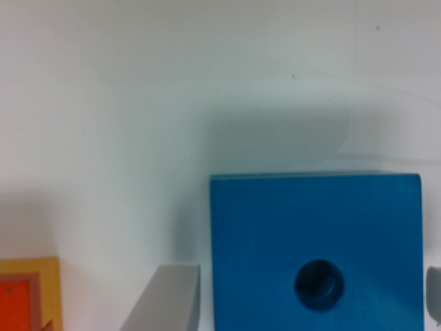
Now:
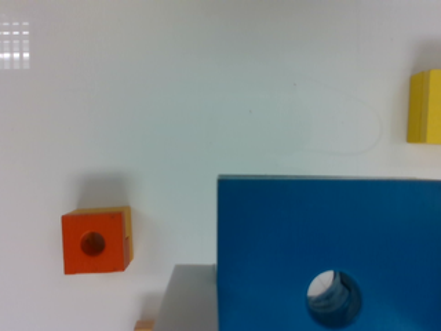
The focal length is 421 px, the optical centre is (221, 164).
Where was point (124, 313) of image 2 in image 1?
out of view
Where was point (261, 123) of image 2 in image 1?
[313, 99]
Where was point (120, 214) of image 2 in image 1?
[28, 282]
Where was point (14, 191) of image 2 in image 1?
out of view
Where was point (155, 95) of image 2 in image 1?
[109, 41]
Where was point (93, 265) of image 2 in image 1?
out of view
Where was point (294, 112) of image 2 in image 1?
[375, 79]
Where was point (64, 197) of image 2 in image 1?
out of view
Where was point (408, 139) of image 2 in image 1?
out of view
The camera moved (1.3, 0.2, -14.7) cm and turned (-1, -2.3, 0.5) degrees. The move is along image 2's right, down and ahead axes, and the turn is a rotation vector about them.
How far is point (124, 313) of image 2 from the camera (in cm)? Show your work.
In image 1: out of view, so can't triangulate
Depth by eye ≈ 31.5 cm
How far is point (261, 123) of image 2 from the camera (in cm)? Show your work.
In image 1: (313, 99)
Lens distortion: small
Corrected for the turn = (313, 99) rotated by (1, 2.3, -0.5) degrees = (331, 90)
Disparity in x = 331 - 261 = 70 px
Pixels from centre = 331 - 221 = 110 px
Depth = (focal length * move right - pixels from centre * move ahead) / disparity = (421 * 1.3 - 110 * (-14.7)) / 70 = (547.3 - (-1617)) / 70 = 2164.3 / 70 = 30.9 cm
